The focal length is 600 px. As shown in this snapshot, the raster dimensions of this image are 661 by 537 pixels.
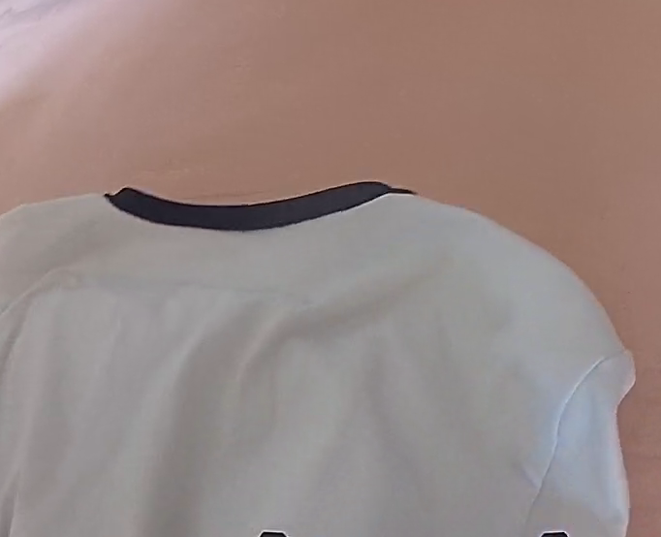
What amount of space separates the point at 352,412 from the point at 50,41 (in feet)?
2.483

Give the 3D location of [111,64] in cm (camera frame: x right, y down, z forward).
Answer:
(-23.4, -22.3, 58.2)

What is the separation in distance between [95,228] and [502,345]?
0.765 ft

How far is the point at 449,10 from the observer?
1.471 ft

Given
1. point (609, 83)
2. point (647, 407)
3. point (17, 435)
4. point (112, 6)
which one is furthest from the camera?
point (112, 6)

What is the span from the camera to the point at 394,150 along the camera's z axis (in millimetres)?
356

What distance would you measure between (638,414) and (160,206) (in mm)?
263

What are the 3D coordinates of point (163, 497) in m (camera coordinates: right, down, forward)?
(-0.066, 0.083, 0.209)

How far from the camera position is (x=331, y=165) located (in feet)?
1.196

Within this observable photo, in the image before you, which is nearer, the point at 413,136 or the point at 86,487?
the point at 86,487

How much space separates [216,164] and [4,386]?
20.3 cm

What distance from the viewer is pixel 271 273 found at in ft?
0.873

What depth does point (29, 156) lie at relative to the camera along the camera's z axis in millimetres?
525

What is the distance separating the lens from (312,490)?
19.3cm

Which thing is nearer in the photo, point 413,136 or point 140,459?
point 140,459

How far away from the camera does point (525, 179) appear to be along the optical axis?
0.313 metres

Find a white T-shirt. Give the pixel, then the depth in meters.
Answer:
[274,416], 0.217 meters

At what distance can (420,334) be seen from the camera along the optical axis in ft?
0.729
